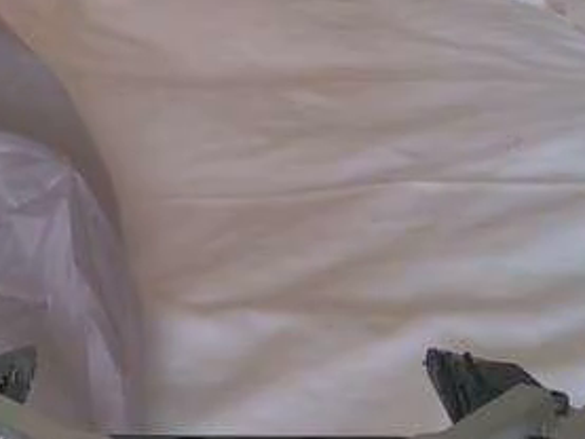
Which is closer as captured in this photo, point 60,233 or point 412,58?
point 60,233

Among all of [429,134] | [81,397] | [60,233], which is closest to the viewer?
[81,397]

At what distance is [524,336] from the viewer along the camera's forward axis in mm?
411

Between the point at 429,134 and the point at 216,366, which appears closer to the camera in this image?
the point at 216,366

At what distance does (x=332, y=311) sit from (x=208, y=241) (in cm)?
8.9

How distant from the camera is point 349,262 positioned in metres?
0.456

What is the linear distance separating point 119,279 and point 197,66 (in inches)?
16.49

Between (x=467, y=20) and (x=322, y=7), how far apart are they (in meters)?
0.151

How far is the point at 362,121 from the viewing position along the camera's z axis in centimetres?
62.0

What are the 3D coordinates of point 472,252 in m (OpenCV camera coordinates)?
(0.097, 0.017, 0.473)

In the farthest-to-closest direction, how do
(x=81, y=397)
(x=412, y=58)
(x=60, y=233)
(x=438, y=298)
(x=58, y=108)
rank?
(x=412, y=58), (x=58, y=108), (x=438, y=298), (x=60, y=233), (x=81, y=397)

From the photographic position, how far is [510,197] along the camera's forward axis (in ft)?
1.736

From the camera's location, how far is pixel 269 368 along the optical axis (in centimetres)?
37.8

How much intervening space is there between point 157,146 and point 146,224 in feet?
0.341

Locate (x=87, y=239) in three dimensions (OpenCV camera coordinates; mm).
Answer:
(-90, 9, 356)

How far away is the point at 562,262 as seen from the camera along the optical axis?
0.470 metres

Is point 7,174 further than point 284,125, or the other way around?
point 284,125

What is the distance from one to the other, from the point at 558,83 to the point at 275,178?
0.984 ft

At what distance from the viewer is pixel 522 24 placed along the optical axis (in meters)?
0.875

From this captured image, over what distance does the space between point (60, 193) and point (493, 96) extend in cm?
40.6

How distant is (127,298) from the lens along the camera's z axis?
1.143 feet

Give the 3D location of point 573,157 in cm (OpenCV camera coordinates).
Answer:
(18.7, -4.3, 58.0)

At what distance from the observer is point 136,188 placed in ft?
1.689
